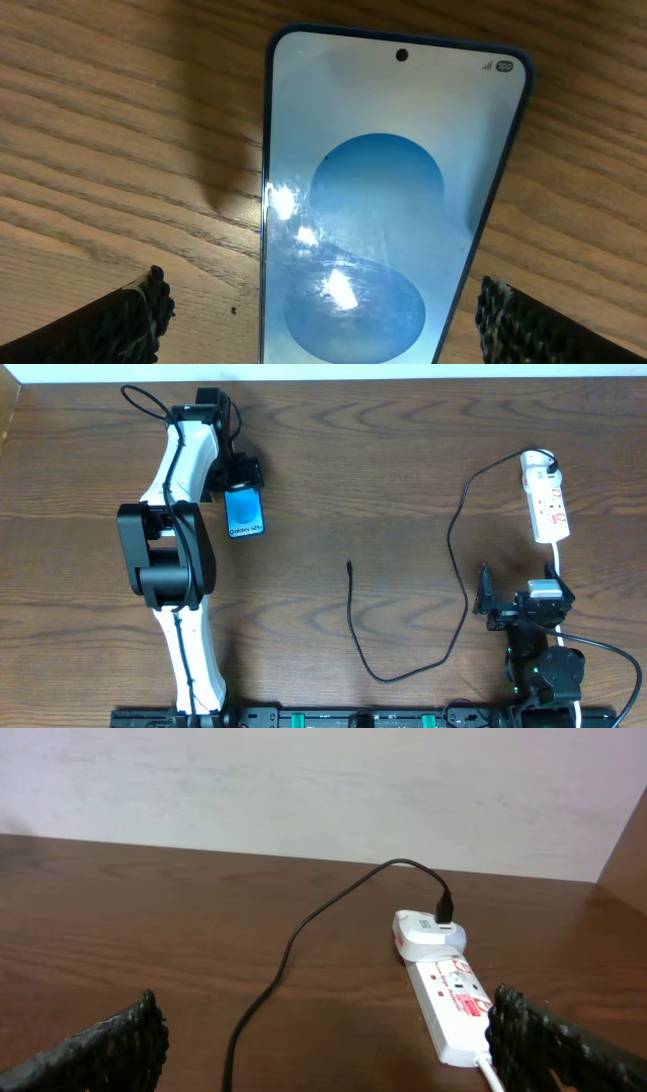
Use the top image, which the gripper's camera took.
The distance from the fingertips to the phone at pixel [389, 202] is 1.4 inches.
